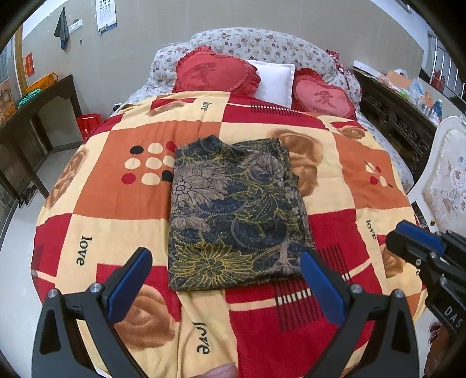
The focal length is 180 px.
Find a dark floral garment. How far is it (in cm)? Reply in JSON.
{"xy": [240, 226], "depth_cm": 26.2}
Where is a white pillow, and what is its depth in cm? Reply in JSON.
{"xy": [275, 87], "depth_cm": 73.3}
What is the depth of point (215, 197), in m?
0.285
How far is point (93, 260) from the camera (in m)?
0.223
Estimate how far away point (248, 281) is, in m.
0.228
